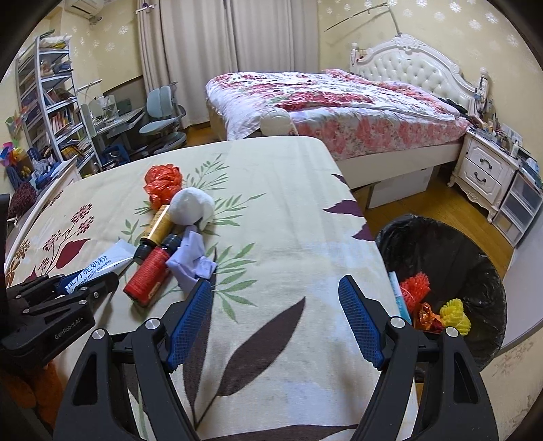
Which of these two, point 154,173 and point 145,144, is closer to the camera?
point 154,173

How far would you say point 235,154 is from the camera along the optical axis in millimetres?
333

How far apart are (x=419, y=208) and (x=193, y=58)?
295.1 centimetres

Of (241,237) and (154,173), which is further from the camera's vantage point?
(154,173)

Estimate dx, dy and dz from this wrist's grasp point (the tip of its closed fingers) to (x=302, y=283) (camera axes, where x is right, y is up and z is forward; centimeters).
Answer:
(2.2, -0.7, 3.2)

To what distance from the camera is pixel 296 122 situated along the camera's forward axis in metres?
0.595

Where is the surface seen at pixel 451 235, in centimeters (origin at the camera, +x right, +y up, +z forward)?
(32.0, -1.2, 27.4)

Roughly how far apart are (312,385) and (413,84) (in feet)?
8.448

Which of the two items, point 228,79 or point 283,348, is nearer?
point 283,348

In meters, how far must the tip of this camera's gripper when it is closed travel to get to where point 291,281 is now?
0.037

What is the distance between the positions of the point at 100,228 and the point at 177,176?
0.467ft

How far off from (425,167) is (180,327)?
1478 millimetres

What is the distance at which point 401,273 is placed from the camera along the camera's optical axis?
314 millimetres

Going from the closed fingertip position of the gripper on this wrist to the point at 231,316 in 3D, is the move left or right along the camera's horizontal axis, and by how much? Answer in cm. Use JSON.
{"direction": "left", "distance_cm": 3.2}

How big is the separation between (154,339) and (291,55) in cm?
338.7

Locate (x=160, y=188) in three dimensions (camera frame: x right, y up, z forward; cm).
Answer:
(-13.0, 4.5, 21.1)

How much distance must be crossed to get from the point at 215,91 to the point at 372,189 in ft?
4.018

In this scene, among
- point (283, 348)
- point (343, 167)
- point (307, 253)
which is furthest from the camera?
point (343, 167)

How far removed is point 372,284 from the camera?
6.20 inches

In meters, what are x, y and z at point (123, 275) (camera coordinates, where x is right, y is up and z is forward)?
(-0.153, -0.047, 0.167)

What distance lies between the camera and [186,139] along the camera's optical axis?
2.295 m

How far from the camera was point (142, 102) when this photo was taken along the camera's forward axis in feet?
6.555

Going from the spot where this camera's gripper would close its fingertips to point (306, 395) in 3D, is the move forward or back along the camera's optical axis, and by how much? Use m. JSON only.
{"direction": "back", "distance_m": 0.029}

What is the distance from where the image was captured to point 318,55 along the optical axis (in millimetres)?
2365

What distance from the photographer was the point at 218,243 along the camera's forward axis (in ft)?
0.631

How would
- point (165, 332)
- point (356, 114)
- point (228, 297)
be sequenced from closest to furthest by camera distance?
point (165, 332) → point (228, 297) → point (356, 114)

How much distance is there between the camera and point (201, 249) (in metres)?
0.170
